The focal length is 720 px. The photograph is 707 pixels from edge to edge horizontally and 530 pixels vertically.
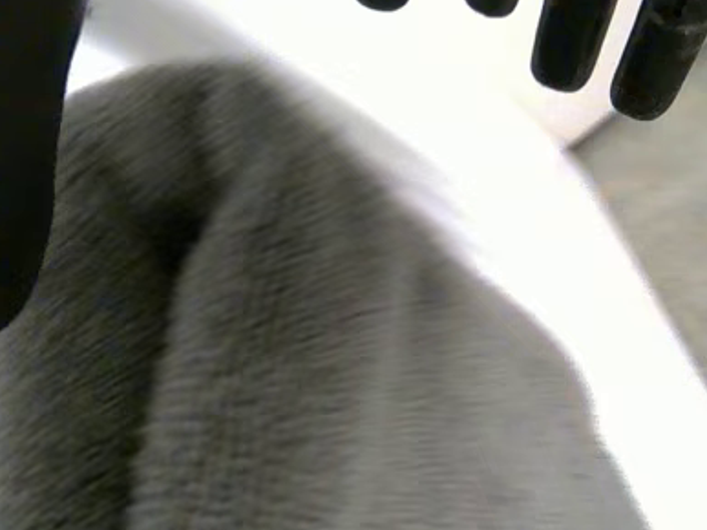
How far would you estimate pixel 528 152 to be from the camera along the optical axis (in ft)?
2.541

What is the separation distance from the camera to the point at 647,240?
779 millimetres

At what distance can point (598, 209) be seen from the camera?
2.694ft

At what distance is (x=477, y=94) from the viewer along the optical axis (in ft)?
2.554

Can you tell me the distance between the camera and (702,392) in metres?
0.648

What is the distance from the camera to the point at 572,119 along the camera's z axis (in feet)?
2.816

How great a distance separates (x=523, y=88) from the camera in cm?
80.9

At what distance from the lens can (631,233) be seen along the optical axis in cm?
79.6

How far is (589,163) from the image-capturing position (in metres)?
0.876
